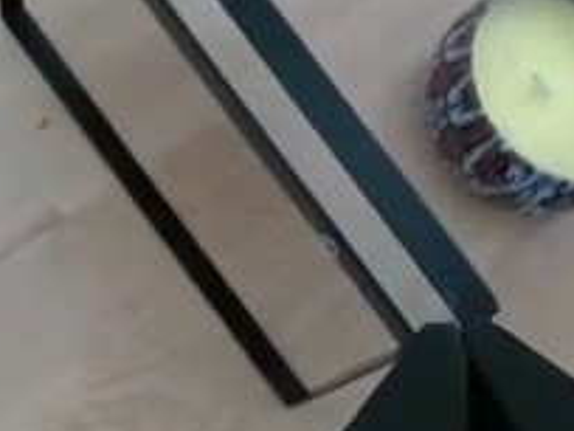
Find how much deeper point (68, 404) is than point (406, 291) in this image. I need it in centimetres. 11.6 cm
Find how much deeper point (189, 328) is than point (429, 415) in this image. I need it in centimetres. 29.7 cm
Find how much deeper point (4, 297) is than point (524, 243) in this image. I need it in centimetres. 11.2 cm
